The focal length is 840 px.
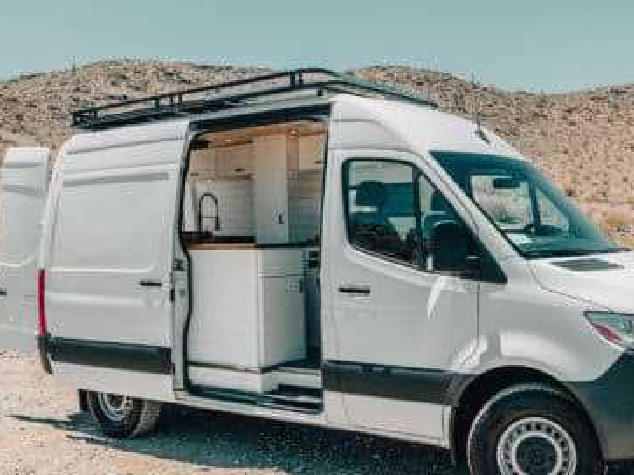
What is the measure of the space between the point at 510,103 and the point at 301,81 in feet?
217

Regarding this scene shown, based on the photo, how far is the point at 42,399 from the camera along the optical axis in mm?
9548

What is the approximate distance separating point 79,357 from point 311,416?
2.63 meters

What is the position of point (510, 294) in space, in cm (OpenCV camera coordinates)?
(121, 35, 515)

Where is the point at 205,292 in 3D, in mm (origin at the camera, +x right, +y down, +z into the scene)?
(-927, 461, 7200)

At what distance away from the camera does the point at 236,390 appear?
6.97 meters

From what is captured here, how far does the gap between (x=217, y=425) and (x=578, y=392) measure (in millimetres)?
4254

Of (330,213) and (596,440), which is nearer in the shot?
(596,440)

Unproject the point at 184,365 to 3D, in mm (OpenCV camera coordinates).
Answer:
(-1100, 1074, 7212)

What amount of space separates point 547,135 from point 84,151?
60.4 meters

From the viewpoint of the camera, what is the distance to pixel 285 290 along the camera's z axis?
7.17 meters

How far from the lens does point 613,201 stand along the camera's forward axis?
132 ft

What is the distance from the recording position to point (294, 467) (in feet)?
22.0

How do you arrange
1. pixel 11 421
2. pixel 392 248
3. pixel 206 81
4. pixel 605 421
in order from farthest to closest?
pixel 206 81 → pixel 11 421 → pixel 392 248 → pixel 605 421

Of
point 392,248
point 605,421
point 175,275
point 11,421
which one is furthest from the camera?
point 11,421

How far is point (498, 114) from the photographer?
66797mm

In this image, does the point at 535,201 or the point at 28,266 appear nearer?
the point at 535,201

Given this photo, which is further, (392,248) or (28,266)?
(28,266)

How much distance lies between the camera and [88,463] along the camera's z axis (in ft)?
23.4

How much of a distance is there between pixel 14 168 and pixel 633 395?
22.2ft

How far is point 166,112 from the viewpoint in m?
7.52

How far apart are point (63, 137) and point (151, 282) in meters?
47.5

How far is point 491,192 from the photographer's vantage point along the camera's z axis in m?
5.90
